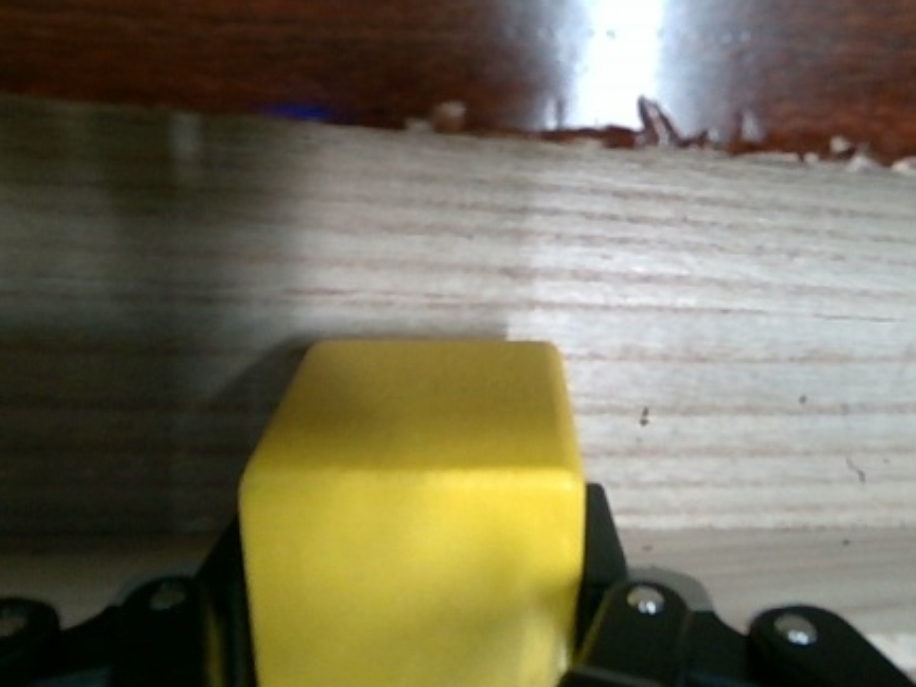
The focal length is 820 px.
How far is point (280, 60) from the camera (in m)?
0.080
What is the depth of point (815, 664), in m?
0.099
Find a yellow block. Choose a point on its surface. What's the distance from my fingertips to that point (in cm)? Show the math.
Where the fingertips would meet: pixel (434, 528), depth ≈ 16.4 cm
Yellow block: pixel (410, 492), depth ≈ 11.7 cm
Ahead = object depth − fingertip depth = 11.7 − 16.4 = -4.7 cm
Right of the fingertips ≈ 0.0 cm
Down from the fingertips ≈ -2.2 cm
Total distance = √(ahead² + right² + down²) = √((-4.7)² + 0.0² + (-2.2)²) = 5.2 cm
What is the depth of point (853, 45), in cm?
8.9
